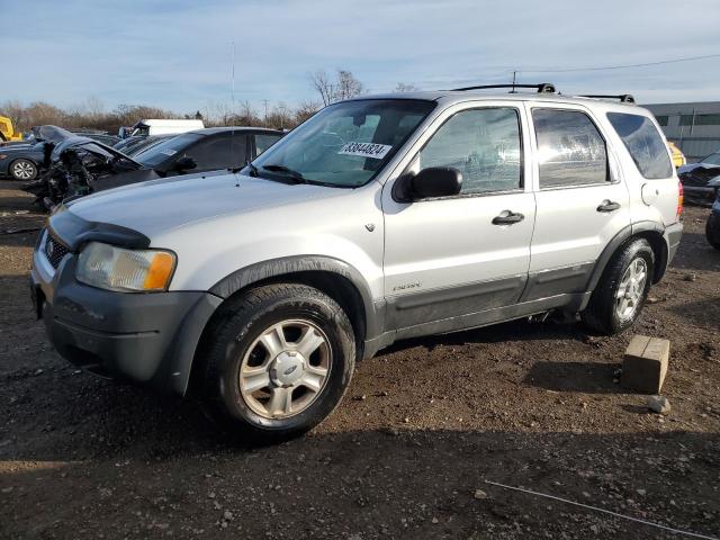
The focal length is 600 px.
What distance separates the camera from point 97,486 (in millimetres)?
2807

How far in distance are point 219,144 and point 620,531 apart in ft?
22.3

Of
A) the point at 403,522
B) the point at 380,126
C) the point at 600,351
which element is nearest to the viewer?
the point at 403,522

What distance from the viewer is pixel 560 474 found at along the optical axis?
9.86ft

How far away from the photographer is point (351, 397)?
12.6ft

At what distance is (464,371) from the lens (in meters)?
4.27

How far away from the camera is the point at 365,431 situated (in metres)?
3.40

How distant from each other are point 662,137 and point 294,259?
376 centimetres

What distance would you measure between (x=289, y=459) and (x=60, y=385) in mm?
1753

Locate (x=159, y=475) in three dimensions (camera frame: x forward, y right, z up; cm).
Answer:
(291, -98, -100)

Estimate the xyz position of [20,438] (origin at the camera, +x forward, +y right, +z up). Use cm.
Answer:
(321, -182, -90)

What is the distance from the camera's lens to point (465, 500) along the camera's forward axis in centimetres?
279

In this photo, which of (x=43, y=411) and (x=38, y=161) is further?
(x=38, y=161)

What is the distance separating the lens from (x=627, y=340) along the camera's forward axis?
5.03 meters

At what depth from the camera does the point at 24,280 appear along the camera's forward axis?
621 cm

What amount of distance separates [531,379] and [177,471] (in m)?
2.45

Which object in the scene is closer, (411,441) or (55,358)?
(411,441)

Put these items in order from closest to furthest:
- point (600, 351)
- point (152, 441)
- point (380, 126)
point (152, 441)
point (380, 126)
point (600, 351)

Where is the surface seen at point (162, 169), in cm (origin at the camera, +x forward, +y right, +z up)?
(751, -248, 127)

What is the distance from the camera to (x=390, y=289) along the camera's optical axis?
3.46m

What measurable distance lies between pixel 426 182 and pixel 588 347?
239 cm

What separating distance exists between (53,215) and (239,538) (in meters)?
2.28

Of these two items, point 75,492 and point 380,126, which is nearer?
point 75,492
